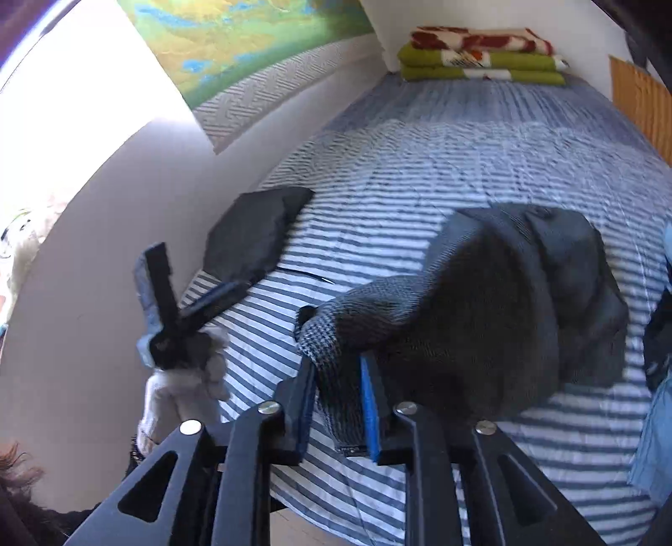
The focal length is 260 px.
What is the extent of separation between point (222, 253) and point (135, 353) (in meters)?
0.391

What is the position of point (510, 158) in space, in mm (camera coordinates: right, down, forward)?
(356, -274, 400)

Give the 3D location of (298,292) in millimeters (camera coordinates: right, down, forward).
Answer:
(-68, 3, 431)

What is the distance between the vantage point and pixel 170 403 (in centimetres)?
19.1

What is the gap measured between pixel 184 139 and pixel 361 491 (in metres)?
0.803

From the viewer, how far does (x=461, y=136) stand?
0.506m

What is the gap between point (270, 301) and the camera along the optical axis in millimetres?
447

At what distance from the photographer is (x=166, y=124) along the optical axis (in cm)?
44.8

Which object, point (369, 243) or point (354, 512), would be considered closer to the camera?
point (354, 512)

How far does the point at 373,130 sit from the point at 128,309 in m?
0.877

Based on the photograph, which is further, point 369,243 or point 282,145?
point 282,145

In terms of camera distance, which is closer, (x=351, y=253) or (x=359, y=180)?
(x=351, y=253)

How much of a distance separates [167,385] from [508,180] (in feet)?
1.903

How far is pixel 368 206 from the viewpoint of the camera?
48.1 centimetres

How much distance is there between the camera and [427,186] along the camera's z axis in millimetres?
448

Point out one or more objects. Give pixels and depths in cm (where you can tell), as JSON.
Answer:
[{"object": "grey checked pants", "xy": [504, 311]}, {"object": "striped bed", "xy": [420, 177], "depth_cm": 47.2}]

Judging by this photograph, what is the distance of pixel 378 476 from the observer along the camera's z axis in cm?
22.4

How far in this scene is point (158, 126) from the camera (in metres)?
0.435
